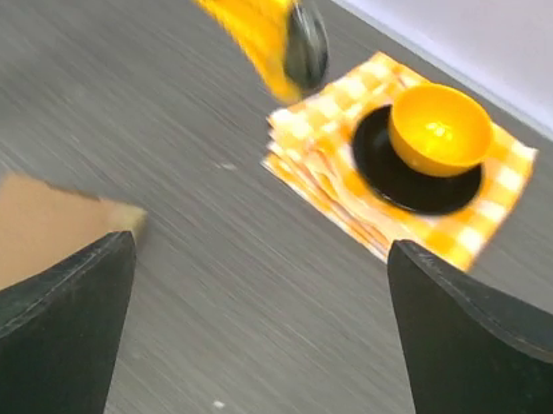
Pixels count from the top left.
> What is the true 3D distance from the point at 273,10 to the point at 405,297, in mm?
92 millimetres
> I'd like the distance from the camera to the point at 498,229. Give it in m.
0.568 metres
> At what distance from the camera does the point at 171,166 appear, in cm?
53.9 centimetres
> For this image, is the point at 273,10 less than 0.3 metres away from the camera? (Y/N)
Y
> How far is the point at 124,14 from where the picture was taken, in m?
0.644 metres
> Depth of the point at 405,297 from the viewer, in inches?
5.3 inches
